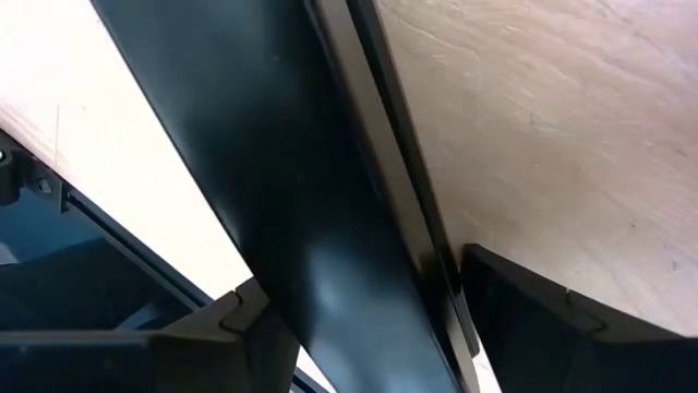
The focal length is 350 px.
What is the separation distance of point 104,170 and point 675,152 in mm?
193

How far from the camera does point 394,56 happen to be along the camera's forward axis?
0.292 ft

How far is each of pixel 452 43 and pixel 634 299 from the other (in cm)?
8.1

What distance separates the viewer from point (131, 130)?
136mm

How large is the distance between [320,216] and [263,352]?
0.093 ft

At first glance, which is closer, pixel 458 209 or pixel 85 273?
pixel 458 209

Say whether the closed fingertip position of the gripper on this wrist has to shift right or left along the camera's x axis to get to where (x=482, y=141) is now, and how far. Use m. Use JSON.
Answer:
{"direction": "right", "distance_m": 0.023}

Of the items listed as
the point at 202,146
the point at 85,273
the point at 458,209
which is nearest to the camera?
the point at 202,146

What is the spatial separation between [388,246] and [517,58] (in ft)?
0.176

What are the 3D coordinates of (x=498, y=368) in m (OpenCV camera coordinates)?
(0.036, 0.040, 0.084)

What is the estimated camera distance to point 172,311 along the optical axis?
0.181 meters

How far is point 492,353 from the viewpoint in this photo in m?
0.087

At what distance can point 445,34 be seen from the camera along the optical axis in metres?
0.083

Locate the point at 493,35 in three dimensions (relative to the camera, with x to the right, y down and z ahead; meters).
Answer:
(0.032, -0.037, 0.079)

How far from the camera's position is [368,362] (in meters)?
0.080

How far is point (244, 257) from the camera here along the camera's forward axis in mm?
68

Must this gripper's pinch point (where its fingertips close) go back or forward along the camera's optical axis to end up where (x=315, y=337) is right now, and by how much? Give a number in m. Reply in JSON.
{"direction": "back", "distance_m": 0.031}

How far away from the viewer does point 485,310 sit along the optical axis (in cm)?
8.9

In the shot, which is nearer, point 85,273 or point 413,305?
point 413,305

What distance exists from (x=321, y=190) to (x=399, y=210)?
0.045ft

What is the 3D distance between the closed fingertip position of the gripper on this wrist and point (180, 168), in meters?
0.085

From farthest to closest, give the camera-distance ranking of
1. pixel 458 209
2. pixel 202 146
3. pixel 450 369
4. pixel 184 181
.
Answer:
1. pixel 184 181
2. pixel 458 209
3. pixel 450 369
4. pixel 202 146

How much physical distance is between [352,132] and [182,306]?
6.43 inches

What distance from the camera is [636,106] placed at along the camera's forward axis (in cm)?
7.5

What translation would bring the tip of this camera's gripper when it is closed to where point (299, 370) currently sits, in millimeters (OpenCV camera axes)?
(-34, 60, 52)

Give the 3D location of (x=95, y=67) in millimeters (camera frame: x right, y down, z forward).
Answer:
(-94, -48, 129)

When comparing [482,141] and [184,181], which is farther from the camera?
[184,181]
